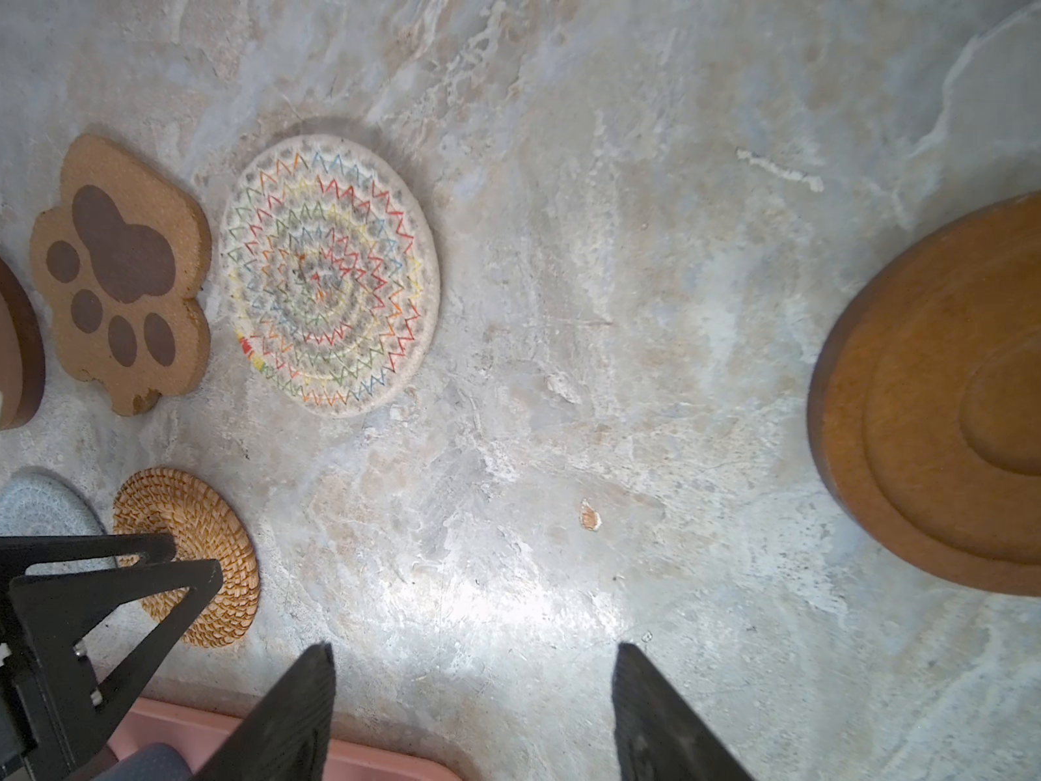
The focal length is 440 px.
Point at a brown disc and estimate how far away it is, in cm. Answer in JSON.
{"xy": [960, 408], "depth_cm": 13.2}
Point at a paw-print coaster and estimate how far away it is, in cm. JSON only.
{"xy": [123, 239], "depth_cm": 21.5}
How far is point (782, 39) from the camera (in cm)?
13.0
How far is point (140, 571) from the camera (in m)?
0.218
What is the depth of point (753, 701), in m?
0.176
